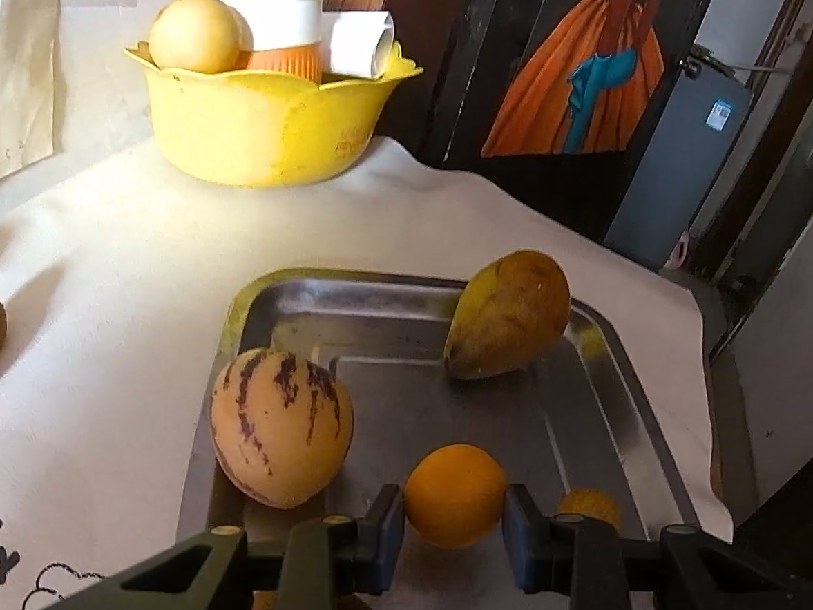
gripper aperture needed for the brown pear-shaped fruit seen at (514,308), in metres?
Close to 0.067 metres.

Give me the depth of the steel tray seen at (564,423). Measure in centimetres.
Its depth is about 24.5 centimetres.

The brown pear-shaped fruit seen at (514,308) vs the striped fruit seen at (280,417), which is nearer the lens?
I'd say the striped fruit.

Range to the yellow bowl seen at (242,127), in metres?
It's roughly 0.267 metres from the lens.

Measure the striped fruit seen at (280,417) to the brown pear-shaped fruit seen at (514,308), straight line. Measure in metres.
Around 0.119 metres.

